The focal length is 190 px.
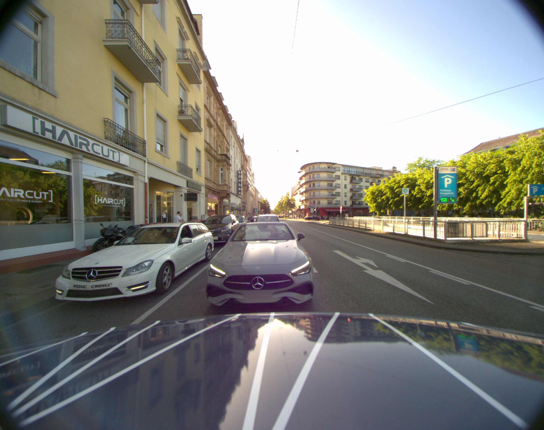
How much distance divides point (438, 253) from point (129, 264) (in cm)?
1091

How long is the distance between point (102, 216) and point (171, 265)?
34.1ft

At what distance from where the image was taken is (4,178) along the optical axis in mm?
8518

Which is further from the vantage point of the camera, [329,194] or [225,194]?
[329,194]

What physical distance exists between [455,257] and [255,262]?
28.5ft

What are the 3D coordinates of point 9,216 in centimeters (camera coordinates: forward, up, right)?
(864, 2, -1194)

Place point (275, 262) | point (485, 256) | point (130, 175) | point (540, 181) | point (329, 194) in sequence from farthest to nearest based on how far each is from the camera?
point (329, 194), point (540, 181), point (130, 175), point (485, 256), point (275, 262)

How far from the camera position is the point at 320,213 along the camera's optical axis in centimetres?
6138

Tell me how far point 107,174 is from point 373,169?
7716 centimetres

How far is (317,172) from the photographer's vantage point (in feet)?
201

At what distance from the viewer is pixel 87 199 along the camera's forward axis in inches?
1283

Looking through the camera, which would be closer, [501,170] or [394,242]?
[394,242]

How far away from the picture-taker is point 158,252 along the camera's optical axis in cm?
429

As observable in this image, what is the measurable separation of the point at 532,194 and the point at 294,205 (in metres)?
70.0

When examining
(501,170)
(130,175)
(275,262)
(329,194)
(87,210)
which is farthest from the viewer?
(329,194)

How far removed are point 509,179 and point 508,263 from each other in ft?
46.1

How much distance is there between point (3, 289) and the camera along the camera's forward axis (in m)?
4.23

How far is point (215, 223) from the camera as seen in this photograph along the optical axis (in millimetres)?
11489

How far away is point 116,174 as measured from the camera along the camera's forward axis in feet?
28.1

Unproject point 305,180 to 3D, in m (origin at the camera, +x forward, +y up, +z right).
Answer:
(62.85, 11.96, 10.72)

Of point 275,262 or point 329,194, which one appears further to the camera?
point 329,194

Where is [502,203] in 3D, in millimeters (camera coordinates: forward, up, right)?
(16393, 1178, 19688)

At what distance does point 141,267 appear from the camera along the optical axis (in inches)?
142
